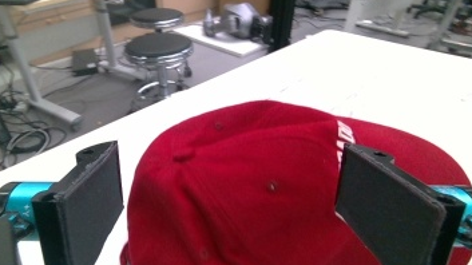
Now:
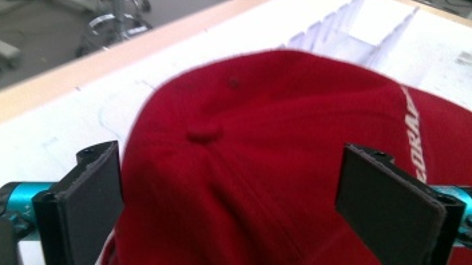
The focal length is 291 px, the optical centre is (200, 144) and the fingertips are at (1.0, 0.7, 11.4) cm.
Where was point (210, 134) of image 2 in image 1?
[185, 155]
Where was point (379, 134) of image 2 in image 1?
[309, 154]
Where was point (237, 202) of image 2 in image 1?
[197, 198]
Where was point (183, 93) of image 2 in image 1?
[178, 133]
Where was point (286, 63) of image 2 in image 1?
[261, 110]
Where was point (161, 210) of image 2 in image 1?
[154, 209]
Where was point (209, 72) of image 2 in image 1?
[199, 119]
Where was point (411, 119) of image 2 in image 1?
[341, 143]
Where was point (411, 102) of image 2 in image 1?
[346, 130]
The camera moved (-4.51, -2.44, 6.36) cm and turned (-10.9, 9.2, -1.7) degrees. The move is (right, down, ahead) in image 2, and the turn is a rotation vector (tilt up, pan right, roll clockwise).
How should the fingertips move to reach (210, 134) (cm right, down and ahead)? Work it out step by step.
Match in image 1: (185, 155)
Lens distortion: small
Corrected for the turn = (185, 155) rotated by (10.9, -9.2, 1.7) degrees = (137, 98)
Shift in x = 137 - 210 = -73 px
Pixels from centre = 137 - 200 = -63 px
Depth = (focal length * move right - pixels from centre * move ahead) / shift = (291 * (-4.51) - (-63) * 6.36) / (-73) = (-1312.41 - (-400.68)) / (-73) = -911.73 / (-73) = 12.5 cm
Right of the camera = (x - centre x) * depth / focal length = (210 - 200) * 12.5 / 291 = 0.4 cm
Down from the camera = (y - centre y) * depth / focal length = (134 - 144) * 12.5 / 291 = -0.4 cm
Offset = (right, down, depth) - fingertips = (0.4, -0.4, 12.5) - (1.0, 0.7, 11.4) = (-0.6, -1.1, 1.1) cm
Between the fingers? maybe
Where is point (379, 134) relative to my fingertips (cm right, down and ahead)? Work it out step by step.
Match in image 1: (309, 154)
Lens distortion: small
Corrected for the turn = (309, 154) rotated by (10.9, -9.2, 1.7) degrees = (260, 101)
Shift in x = 260 - 379 = -119 px
Pixels from centre = 260 - 200 = 60 px
Depth = (focal length * move right - pixels from centre * move ahead) / shift = (291 * (-4.51) - 60 * 6.36) / (-119) = (-1312.41 - 381.6) / (-119) = -1694.01 / (-119) = 14.2 cm
Right of the camera = (x - centre x) * depth / focal length = (379 - 200) * 14.2 / 291 = 8.7 cm
Down from the camera = (y - centre y) * depth / focal length = (134 - 144) * 14.2 / 291 = -0.5 cm
Offset = (right, down, depth) - fingertips = (8.7, -0.5, 14.2) - (1.0, 0.7, 11.4) = (7.7, -1.2, 2.8) cm
Between the fingers? no
